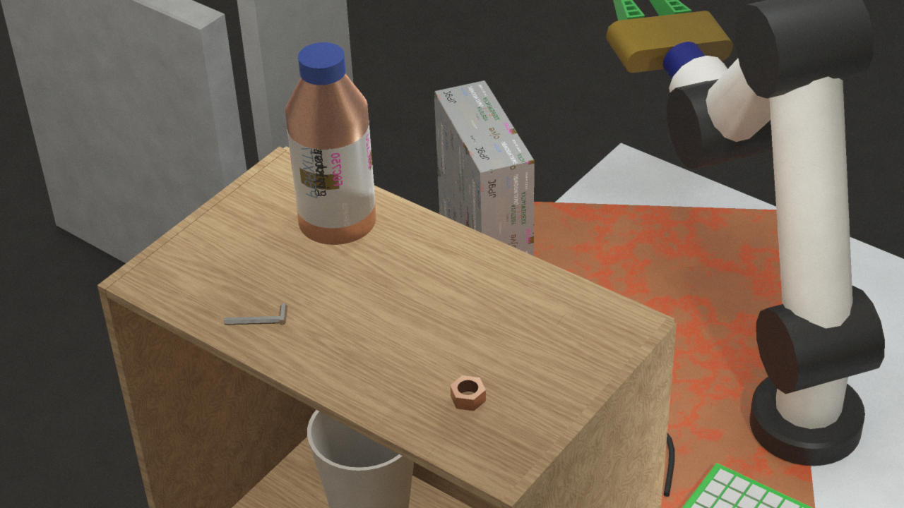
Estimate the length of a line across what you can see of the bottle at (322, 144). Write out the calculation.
Actual size ≈ 5.3 cm
Edge pixels: (289, 147), (370, 140)
Size in the image = √((370 - 289)² + (147 - 140)²) = 81 px
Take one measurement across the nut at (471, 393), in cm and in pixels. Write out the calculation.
Actual size ≈ 2.1 cm
Edge pixels: (450, 393), (485, 393)
Size in the image = 485 - 450 = 35 px
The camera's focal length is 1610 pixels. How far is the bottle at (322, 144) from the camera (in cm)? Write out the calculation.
Depth = focal length · actual size / size in the image = 1610 · 5.3 / 81 = 105.3 cm
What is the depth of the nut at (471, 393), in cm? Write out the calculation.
Depth = focal length · actual size / size in the image = 1610 · 2.1 / 35 = 96.6 cm
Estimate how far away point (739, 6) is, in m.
3.95
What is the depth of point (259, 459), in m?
1.32
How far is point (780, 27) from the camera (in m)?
1.51
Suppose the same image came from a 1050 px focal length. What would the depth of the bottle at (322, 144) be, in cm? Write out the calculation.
Depth = focal length · actual size / size in the image = 1050 · 5.3 / 81 = 68.7 cm
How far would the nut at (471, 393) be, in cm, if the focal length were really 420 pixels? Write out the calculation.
Depth = focal length · actual size / size in the image = 420 · 2.1 / 35 = 25.2 cm
